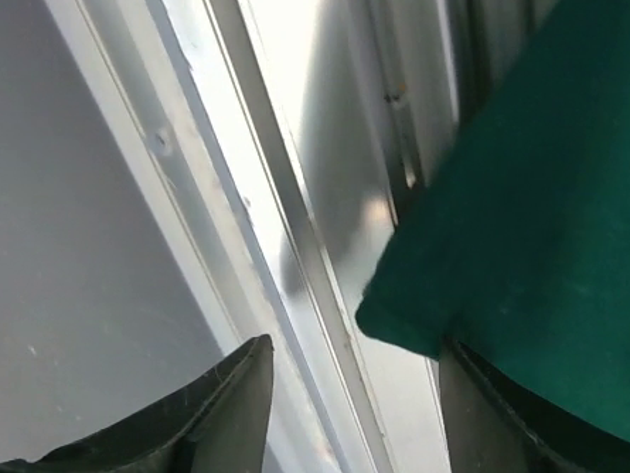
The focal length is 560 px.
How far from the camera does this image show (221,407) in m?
0.096

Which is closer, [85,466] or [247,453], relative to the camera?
[85,466]

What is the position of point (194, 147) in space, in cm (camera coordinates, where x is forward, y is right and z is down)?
(14.4, -3.0, -2.2)

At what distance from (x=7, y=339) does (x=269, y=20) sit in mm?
185

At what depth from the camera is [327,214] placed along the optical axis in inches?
5.55

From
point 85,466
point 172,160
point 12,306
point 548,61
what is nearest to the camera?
point 85,466

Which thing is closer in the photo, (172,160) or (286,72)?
(286,72)

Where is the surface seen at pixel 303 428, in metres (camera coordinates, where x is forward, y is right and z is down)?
(0.197, -0.004, 0.069)

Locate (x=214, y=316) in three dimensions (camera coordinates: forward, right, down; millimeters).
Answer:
(178, -32, 26)

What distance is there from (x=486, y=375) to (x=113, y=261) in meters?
0.123

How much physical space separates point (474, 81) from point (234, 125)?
0.187ft

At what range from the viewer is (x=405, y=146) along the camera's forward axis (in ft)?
0.404

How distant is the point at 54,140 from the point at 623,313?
0.155 m

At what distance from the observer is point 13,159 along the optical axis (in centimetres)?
17.1

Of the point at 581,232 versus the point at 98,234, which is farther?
the point at 98,234

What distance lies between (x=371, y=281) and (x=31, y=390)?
18.7 centimetres

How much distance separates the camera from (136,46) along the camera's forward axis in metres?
0.134

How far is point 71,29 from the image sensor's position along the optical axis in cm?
13.7

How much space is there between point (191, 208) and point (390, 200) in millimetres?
57

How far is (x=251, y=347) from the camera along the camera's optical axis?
135 millimetres

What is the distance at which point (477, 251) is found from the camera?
0.131 metres

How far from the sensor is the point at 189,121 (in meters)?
0.140

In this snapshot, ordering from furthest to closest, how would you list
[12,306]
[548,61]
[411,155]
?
[12,306]
[411,155]
[548,61]
